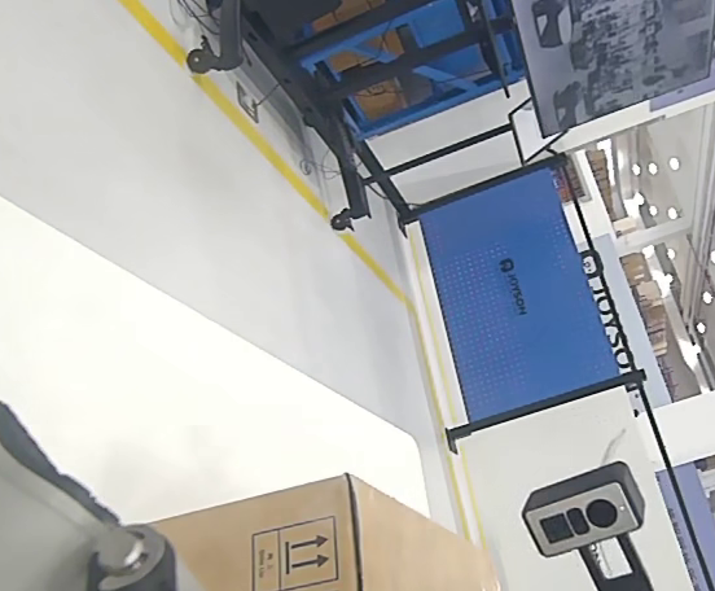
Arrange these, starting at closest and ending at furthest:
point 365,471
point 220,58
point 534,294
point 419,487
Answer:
point 365,471 < point 419,487 < point 220,58 < point 534,294

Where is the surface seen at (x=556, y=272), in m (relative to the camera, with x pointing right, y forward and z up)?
(1.124, 3.462, 0.141)

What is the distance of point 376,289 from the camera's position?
3123mm

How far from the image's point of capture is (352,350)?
8.452 ft

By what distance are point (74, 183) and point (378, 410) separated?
58.91 inches

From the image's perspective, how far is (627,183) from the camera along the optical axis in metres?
5.426

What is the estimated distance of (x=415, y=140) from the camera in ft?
11.827

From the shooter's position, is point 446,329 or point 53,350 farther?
point 446,329

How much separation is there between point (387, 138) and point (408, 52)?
0.761 meters

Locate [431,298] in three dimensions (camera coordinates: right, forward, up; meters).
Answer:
(0.440, 3.742, -0.017)

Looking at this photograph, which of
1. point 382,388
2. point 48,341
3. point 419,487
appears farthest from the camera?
point 382,388

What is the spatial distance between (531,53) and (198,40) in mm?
1226

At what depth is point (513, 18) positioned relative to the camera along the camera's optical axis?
2.385 metres

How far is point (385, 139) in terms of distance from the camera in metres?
3.604

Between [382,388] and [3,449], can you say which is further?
[382,388]

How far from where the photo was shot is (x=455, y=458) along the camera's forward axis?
3.288m

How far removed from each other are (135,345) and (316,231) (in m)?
2.236

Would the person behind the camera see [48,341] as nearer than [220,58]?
Yes

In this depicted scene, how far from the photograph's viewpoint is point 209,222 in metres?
1.937

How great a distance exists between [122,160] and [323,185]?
1363mm

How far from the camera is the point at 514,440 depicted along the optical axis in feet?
10.538

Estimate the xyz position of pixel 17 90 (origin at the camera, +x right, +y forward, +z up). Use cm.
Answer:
(-67.1, 143.0, 40.5)

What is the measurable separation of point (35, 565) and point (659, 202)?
20.017ft
